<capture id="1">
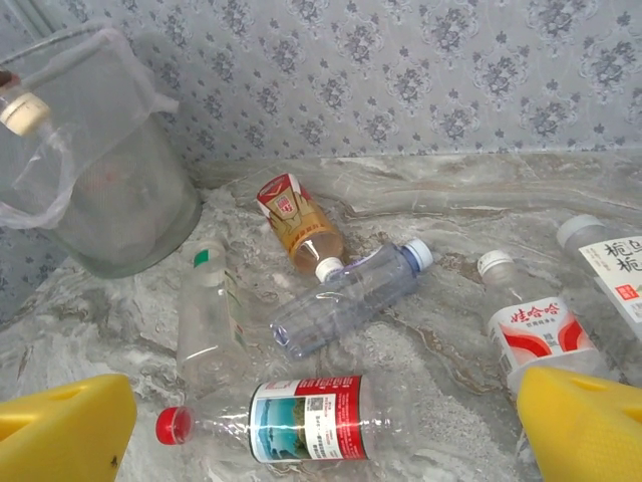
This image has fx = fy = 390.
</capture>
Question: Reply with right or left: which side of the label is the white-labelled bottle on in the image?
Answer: right

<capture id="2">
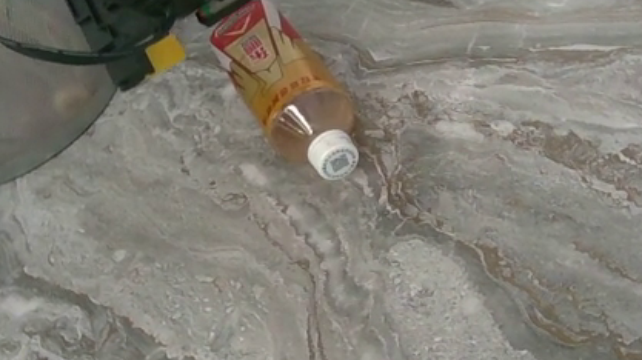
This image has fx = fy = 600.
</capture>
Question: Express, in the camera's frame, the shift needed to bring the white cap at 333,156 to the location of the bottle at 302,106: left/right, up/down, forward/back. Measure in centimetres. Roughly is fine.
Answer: left by 2 cm, up by 3 cm, forward by 2 cm

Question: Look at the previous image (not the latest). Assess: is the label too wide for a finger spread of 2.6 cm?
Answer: yes

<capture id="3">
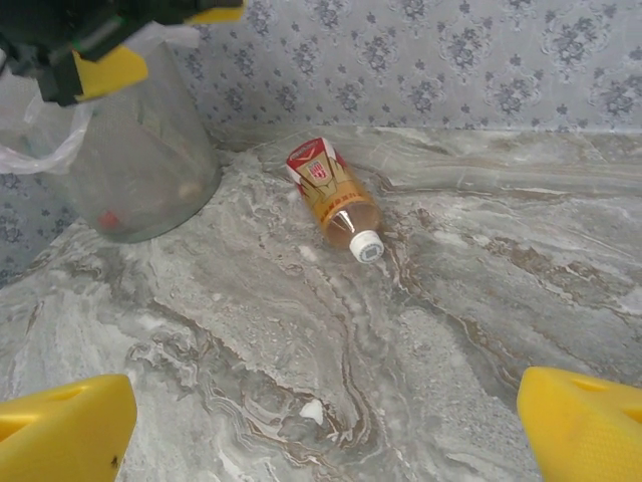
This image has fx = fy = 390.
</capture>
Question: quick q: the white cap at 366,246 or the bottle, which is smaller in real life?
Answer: the white cap

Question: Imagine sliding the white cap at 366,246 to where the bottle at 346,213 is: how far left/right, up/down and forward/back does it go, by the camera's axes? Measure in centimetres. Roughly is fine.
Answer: left by 2 cm, up by 3 cm, forward by 2 cm

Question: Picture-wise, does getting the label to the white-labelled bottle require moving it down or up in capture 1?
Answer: up

